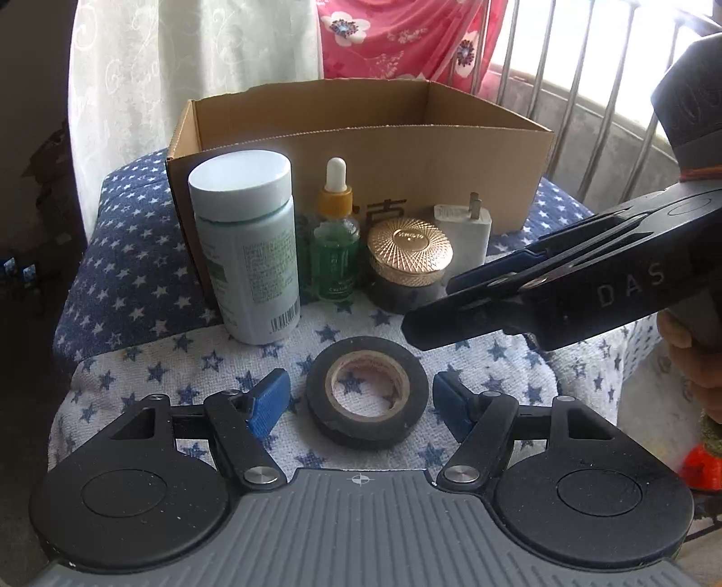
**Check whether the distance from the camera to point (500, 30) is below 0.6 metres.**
No

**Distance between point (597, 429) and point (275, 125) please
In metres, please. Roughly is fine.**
The distance is about 0.38 metres.

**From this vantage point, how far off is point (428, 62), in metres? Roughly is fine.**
Point (428, 62) sits about 1.09 metres away.

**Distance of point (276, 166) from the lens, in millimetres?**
Looks like 146 millimetres.

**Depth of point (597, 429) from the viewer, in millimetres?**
70 millimetres.

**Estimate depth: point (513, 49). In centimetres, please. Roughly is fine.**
Somewhere near 89 centimetres.

